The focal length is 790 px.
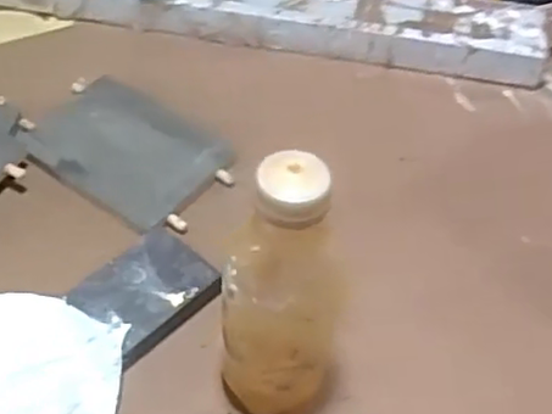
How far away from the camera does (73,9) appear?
79.0cm

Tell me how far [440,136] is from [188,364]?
331 millimetres

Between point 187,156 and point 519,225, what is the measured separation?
0.287 metres

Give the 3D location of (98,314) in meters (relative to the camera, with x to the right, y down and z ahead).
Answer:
(-0.128, 0.078, 0.561)

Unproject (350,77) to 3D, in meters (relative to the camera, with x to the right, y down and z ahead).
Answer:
(0.070, -0.124, 0.779)

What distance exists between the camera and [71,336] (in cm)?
54.0

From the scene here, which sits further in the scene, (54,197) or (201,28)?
(201,28)

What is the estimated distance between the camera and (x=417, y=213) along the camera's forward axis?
2.278ft

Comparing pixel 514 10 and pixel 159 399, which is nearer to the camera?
pixel 159 399

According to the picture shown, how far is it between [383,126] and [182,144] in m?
0.191

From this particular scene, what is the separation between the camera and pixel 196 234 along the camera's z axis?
25.46 inches

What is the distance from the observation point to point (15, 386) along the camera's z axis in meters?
0.478

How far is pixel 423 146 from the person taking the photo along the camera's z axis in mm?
734

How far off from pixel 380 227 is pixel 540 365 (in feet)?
0.534

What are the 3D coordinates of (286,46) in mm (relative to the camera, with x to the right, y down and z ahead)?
(9, -156, 791)

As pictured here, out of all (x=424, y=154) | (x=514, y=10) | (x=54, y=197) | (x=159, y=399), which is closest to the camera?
(x=159, y=399)

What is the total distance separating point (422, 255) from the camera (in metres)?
0.671

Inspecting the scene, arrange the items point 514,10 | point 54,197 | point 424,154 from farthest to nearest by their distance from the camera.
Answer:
point 514,10 → point 424,154 → point 54,197

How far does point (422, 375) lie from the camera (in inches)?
23.42

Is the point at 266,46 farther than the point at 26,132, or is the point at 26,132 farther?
the point at 266,46

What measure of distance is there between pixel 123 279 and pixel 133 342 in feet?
0.169

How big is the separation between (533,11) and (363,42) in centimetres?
16.6

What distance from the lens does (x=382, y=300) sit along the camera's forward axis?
2.089 feet
